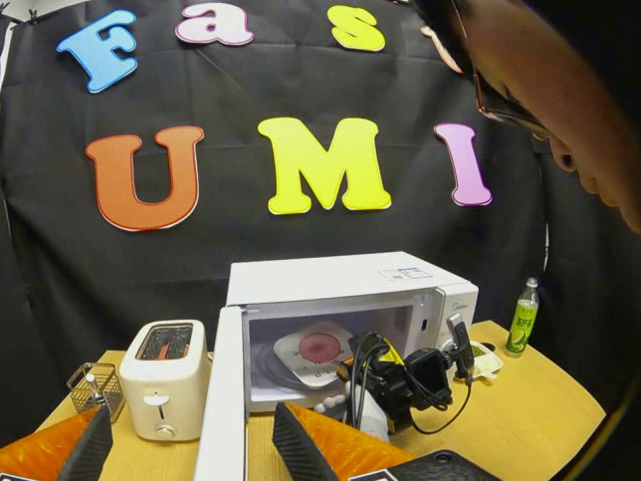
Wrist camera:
camera range to pixel (118, 456): 28.2 cm
true distance the white toaster at (165, 377) to pixel (424, 274): 44.3 cm
lens-to-pixel (127, 118) distance: 64.0 cm
the white microwave at (351, 277) distance from viewpoint: 51.9 cm
farther one between the white toaster at (165, 377) and pixel (424, 274): pixel (424, 274)
